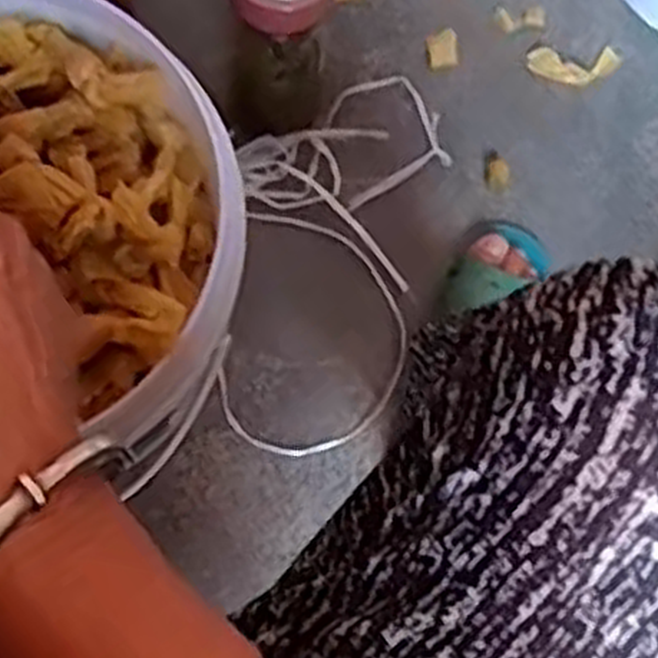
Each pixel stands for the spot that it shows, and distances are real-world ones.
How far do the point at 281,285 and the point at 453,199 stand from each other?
0.145 metres

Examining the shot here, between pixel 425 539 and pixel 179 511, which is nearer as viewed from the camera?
pixel 425 539

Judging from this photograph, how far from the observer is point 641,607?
0.908 ft

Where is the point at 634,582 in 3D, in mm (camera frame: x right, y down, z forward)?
(82, 68, 276)

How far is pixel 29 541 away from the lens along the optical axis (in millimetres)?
224

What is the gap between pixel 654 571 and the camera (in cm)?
27.5

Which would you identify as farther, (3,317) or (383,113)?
(383,113)

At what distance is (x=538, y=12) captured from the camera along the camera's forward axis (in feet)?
2.692

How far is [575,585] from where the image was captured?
27.8cm

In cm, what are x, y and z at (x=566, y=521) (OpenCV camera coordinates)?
(6.5, 5.2, 27.9)

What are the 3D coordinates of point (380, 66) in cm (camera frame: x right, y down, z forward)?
(4.0, -20.4, 79.7)

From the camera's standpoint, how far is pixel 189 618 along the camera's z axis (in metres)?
0.230

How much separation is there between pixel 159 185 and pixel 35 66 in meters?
0.090

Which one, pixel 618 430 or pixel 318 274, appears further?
pixel 318 274

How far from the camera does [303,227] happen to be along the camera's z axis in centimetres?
76.0

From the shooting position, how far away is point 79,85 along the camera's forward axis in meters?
0.507

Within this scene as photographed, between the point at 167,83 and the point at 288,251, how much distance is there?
0.258m

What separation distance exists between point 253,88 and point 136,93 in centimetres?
22.0

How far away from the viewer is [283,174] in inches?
29.69

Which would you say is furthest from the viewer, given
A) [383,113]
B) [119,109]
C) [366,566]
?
[383,113]

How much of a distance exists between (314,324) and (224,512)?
0.495 feet

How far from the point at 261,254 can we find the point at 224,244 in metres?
0.278

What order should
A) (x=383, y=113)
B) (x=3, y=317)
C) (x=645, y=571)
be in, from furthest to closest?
(x=383, y=113), (x=645, y=571), (x=3, y=317)
